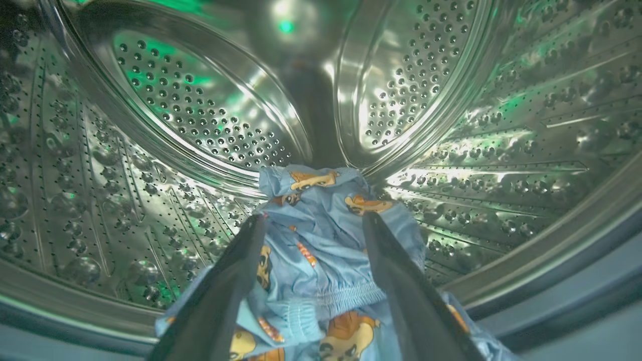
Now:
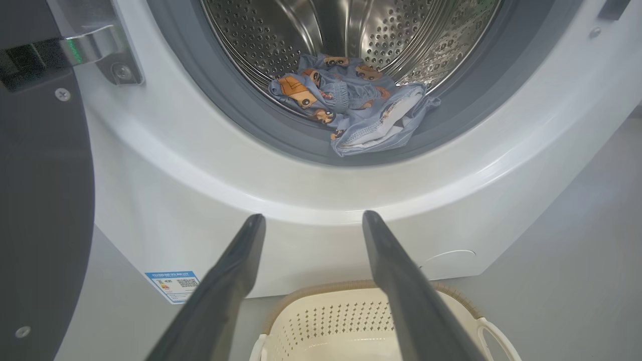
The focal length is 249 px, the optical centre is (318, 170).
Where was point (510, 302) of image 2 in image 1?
out of view
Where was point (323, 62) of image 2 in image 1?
[291, 189]
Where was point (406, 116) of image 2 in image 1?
out of view
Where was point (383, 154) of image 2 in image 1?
out of view
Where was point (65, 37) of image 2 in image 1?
out of view
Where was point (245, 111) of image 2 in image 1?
out of view
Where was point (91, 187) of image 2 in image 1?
out of view
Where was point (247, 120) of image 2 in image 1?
out of view
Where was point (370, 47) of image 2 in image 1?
[370, 119]
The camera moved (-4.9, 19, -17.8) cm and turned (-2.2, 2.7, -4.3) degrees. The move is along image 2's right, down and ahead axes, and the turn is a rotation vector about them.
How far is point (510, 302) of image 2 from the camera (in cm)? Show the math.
Match in image 1: out of view, so can't triangulate
Depth ≈ 45.2 cm
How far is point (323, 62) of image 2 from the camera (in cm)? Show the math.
Match in image 1: (291, 189)
Lens distortion: small
With the camera's turn undone = (291, 189) rotated by (2.2, -2.7, 4.3) degrees = (278, 177)
Disparity in y = 177 - 62 = 115 px
Pixels from centre = 177 - 170 = 7 px
Depth = (focal length * move down - pixels from centre * move ahead) / disparity = (249 * 19 - 7 * (-17.8)) / 115 = (4731 - (-124.6)) / 115 = 4855.6 / 115 = 42.2 cm
